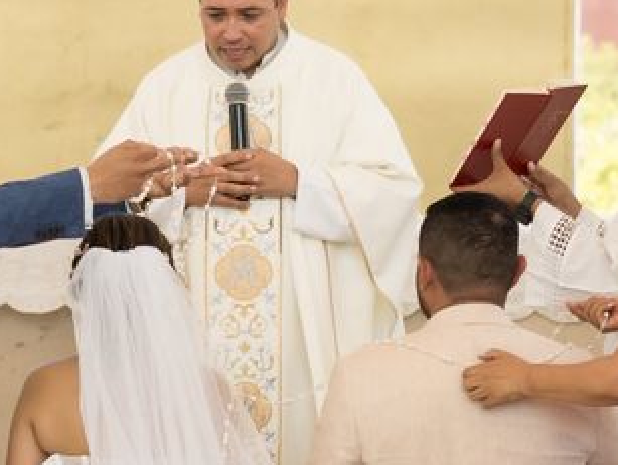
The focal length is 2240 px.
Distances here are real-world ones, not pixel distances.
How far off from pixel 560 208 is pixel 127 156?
0.97 metres

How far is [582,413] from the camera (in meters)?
3.85

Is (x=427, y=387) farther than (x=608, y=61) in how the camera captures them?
No

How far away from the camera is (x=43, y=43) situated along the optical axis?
21.3 ft

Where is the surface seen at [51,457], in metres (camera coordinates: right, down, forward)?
(-0.47, 0.41, 4.10)

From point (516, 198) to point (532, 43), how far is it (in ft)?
6.11

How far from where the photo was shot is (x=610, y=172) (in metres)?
11.7

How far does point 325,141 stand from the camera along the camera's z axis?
5.05 meters

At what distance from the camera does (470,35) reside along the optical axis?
6.47m

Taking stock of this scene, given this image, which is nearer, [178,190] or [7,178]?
[178,190]

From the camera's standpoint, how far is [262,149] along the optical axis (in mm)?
4901

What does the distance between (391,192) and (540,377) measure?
4.44 ft

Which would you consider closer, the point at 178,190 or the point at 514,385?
the point at 514,385

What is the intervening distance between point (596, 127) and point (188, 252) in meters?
7.00

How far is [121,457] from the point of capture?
4084 mm

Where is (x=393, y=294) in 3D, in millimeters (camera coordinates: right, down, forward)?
(189, 140, 5024)

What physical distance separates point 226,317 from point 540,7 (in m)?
1.85

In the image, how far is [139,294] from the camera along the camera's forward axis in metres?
4.20

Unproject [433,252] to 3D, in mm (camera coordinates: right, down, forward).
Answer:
(212, 34, 3811)

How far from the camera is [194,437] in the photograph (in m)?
4.15

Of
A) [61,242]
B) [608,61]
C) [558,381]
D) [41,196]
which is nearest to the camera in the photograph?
[558,381]

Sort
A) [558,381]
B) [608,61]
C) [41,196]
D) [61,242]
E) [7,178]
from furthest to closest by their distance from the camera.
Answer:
[608,61]
[7,178]
[61,242]
[41,196]
[558,381]

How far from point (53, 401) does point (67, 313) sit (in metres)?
1.40
